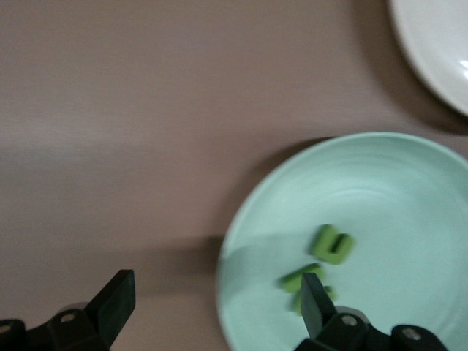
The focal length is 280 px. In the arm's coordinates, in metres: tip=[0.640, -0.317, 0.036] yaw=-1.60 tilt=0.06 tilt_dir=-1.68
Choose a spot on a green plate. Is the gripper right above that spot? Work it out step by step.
Green plate: at (392, 189)
Where the gripper would land: (218, 267)
Gap right in the picture ≈ 0.123 m
Gap up in the picture ≈ 0.049 m
Picture right, in the arm's axes = (cos(yaw), sin(yaw)) = (cos(-1.60), sin(-1.60)) = (-0.029, -1.000)
Picture up, in the arm's axes = (-sin(yaw), cos(yaw)) = (1.000, -0.029)
Move = gap right × picture right + gap up × picture up = 0.123 × (-0.029, -1.000) + 0.049 × (1.000, -0.029) = (0.045, -0.124) m
New position = tip + move = (0.640, -0.317) + (0.045, -0.124) = (0.685, -0.441) m
Length of the move = √(0.045² + (-0.124)²) = 0.132 m
Lined up (within 0.02 m)? 0.132 ≥ 0.02, so no
